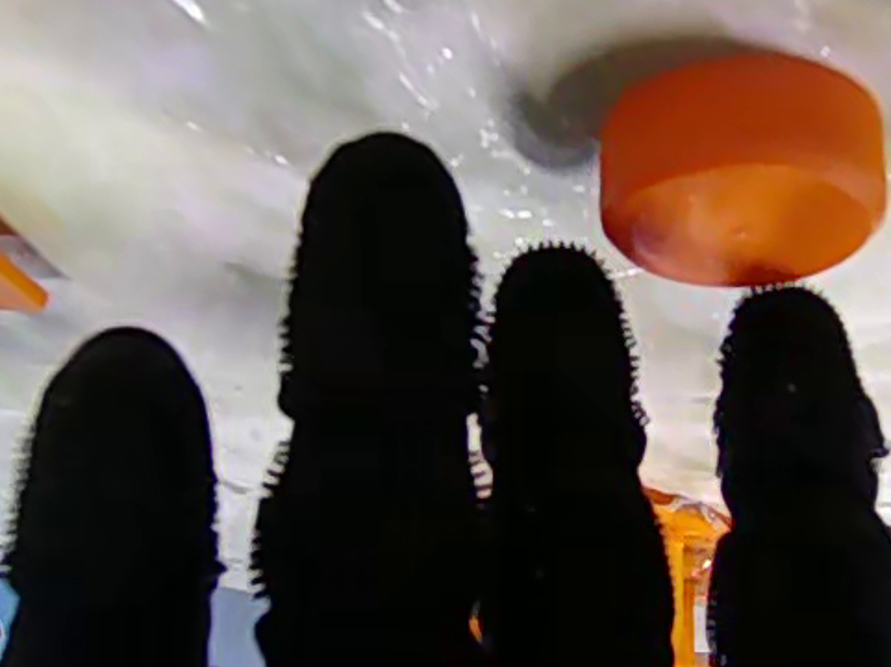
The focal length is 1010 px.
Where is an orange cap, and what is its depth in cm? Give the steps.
Pixel: (745, 167)
Edge pixels: (601, 174), (886, 164)
Size in the image = √((886 − 601)² + (174 − 164)²) = 285 px
True size ≈ 3.2 cm
Depth = focal length × true size ÷ size in the image = 1010 × 3.2 ÷ 285 = 11.3 cm
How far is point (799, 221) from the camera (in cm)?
11.8
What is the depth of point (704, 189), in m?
0.11
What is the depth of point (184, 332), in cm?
20.0
